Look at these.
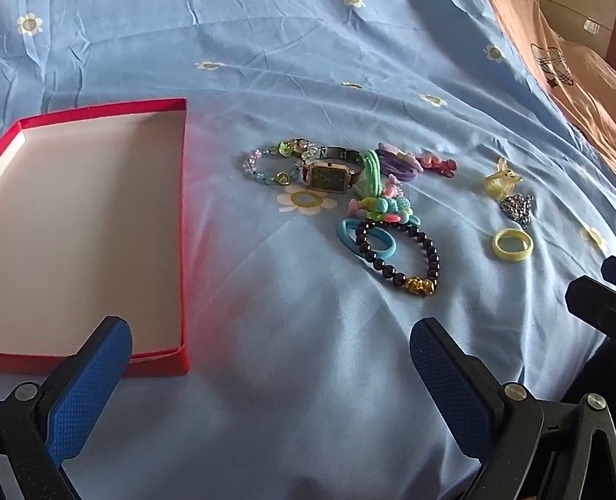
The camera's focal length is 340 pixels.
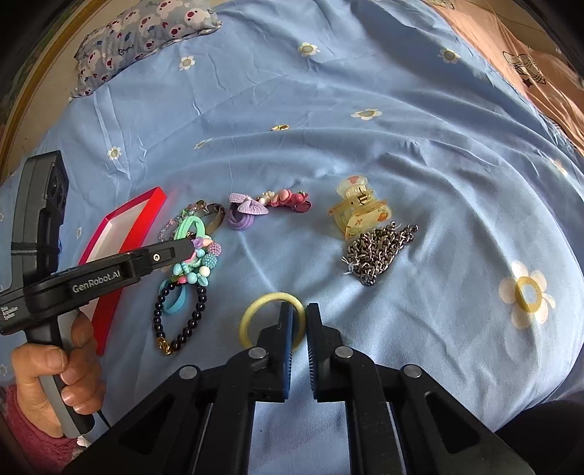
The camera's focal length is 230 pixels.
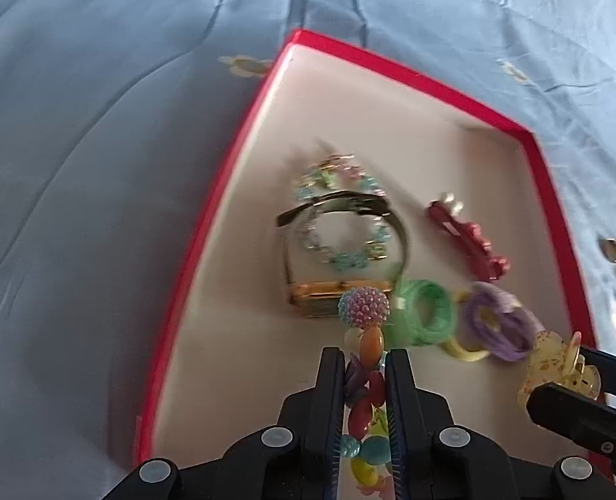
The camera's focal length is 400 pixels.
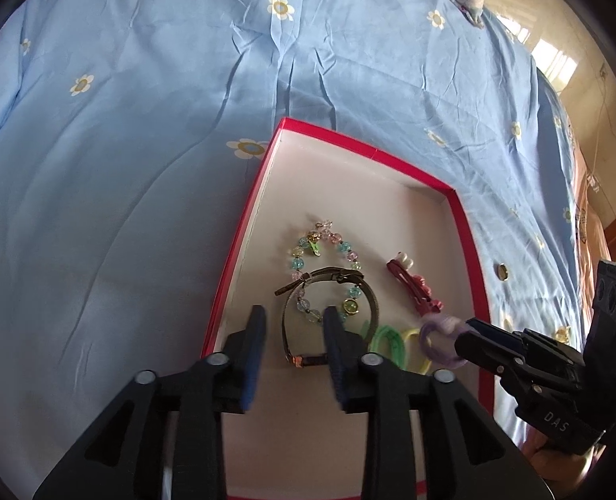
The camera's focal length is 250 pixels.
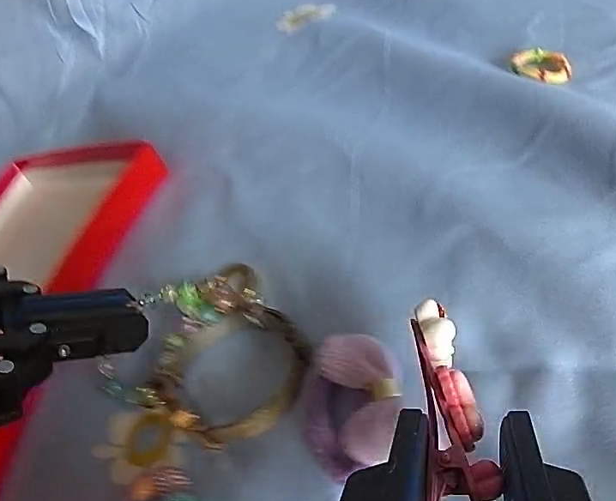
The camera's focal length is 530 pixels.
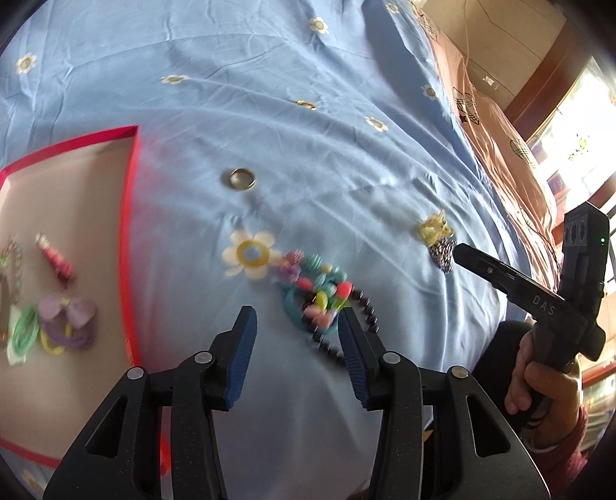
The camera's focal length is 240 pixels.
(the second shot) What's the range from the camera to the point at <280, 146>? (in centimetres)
Depth: 27.0 cm.
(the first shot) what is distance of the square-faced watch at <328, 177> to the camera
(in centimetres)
27.0 cm, roughly.
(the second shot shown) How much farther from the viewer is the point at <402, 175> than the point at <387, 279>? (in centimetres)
5.1 cm, approximately.
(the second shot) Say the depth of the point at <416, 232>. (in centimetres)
I'd estimate 13.9 cm.
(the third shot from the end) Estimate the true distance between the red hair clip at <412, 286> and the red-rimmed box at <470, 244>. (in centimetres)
About 9.7 cm.
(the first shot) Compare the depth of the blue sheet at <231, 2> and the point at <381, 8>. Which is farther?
My answer is the point at <381, 8>.
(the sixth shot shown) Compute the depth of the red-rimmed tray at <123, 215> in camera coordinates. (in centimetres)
Close to 13.4 cm.
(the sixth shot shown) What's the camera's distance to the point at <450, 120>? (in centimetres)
Its depth is about 44.4 cm.
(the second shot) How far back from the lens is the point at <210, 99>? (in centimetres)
It's roughly 43.2 cm from the lens.
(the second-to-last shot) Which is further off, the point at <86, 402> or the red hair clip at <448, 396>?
The farther one is the point at <86, 402>.
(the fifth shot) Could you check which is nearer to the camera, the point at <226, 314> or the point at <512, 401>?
Pretty sure it's the point at <512, 401>.
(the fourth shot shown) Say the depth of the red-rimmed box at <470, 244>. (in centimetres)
It's roughly 21.0 cm from the lens.
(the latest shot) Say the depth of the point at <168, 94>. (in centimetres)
Maybe 22.9 cm.
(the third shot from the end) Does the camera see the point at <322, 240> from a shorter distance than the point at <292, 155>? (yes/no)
Yes
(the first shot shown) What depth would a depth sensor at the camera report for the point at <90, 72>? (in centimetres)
Around 37.9 cm.
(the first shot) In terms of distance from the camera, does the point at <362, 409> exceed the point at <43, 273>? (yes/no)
No
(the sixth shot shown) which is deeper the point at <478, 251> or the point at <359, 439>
The point at <478, 251>, I'd say.
